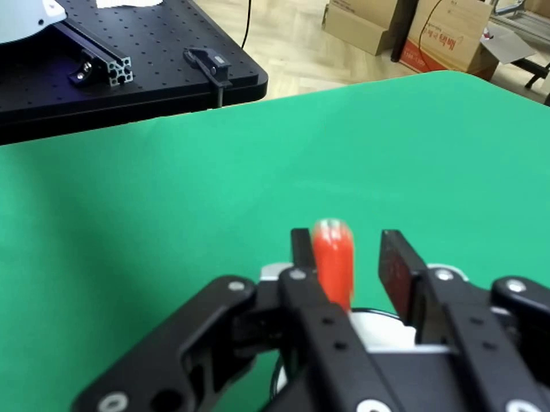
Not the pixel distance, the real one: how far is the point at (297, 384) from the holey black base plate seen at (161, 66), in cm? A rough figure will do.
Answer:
50 centimetres or so.
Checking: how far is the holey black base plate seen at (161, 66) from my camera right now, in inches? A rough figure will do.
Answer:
The holey black base plate seen at (161, 66) sits about 20 inches away.
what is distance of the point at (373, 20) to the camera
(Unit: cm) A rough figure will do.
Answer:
Its depth is about 260 centimetres.
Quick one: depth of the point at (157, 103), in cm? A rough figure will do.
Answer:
The camera is 48 centimetres from the point at (157, 103).
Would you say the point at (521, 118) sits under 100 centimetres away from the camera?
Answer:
yes
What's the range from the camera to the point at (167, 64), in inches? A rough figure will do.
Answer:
Looks like 20 inches.
